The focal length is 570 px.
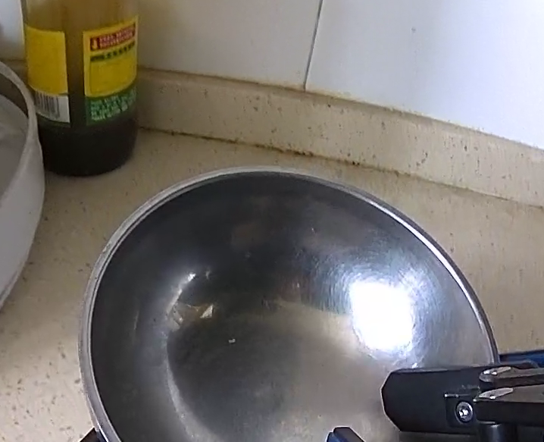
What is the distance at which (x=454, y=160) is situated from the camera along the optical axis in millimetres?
403

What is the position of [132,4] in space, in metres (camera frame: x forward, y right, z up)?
(0.303, -0.076, 0.126)

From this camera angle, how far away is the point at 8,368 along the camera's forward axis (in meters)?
0.237

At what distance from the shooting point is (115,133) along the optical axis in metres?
0.343

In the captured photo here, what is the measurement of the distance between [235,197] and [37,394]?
0.137 meters

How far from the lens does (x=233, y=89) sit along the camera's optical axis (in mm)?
383

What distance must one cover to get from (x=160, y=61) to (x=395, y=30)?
0.529 feet

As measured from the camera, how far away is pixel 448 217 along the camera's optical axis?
1.259ft

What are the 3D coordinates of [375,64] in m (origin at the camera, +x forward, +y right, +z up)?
(0.378, 0.071, 0.109)

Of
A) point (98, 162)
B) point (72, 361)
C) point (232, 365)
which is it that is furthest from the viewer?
point (98, 162)

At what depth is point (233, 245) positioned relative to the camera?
0.577ft

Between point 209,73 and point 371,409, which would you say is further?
point 209,73

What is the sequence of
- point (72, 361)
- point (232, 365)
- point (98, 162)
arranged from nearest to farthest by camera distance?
1. point (232, 365)
2. point (72, 361)
3. point (98, 162)

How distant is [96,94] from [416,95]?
216 millimetres

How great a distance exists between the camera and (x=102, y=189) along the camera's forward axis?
345mm

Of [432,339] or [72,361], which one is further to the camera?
[72,361]

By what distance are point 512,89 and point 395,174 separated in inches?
4.30

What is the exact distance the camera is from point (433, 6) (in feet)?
1.140

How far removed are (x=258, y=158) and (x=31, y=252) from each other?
0.558 ft

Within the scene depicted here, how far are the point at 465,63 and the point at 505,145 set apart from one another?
7.0 cm

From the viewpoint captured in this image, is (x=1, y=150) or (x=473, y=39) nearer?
(x=1, y=150)

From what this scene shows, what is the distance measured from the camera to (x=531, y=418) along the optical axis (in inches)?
3.43

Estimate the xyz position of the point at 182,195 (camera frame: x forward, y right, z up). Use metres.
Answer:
(0.164, -0.026, 0.007)
